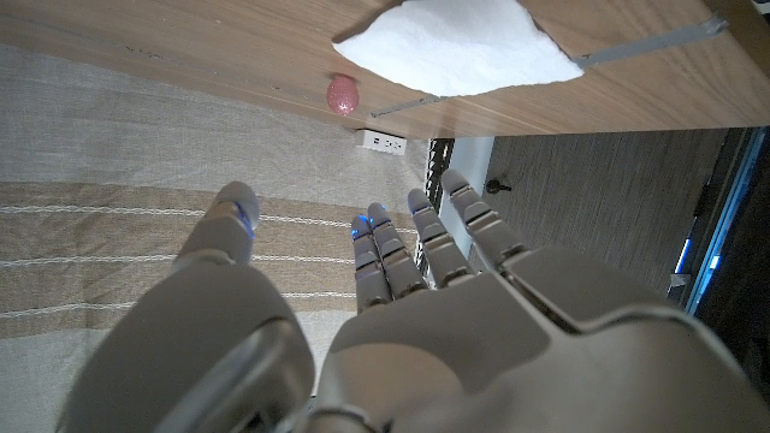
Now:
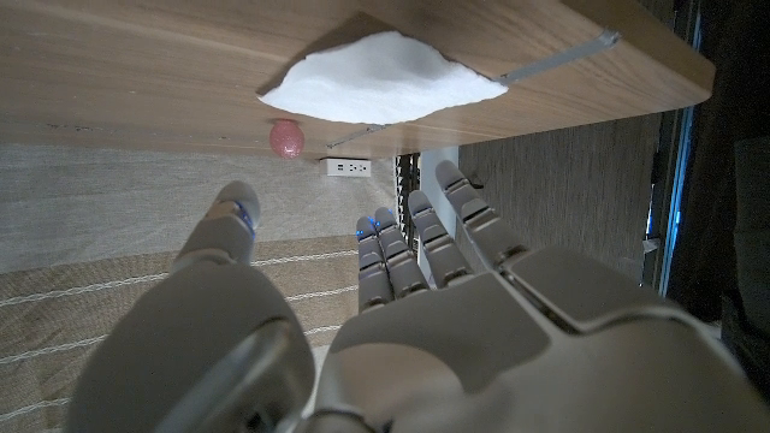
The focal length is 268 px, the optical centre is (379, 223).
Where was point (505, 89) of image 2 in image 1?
[581, 73]
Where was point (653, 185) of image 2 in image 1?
[696, 218]
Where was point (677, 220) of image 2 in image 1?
[714, 263]
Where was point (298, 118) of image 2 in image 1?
[359, 76]
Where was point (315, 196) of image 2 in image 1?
[347, 165]
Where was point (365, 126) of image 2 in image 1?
[420, 96]
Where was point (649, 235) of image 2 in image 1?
[679, 269]
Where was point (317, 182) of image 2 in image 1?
[351, 151]
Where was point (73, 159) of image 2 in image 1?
[134, 87]
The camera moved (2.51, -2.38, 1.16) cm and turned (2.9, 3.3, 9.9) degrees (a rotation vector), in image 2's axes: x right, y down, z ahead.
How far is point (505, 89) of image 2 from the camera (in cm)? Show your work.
In image 1: (581, 73)
Lens distortion: small, but non-square pixels can throw off triangulation
Depth ~ 20.7 cm
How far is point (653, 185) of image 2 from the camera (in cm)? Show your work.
In image 1: (696, 218)
Lens distortion: small
With the camera's turn undone = (696, 218) rotated by (-2.9, -3.3, -9.9) degrees = (656, 182)
Disparity in x = 656 - 653 = 3 px, too small to triangulate
Depth ~ 115.7 cm
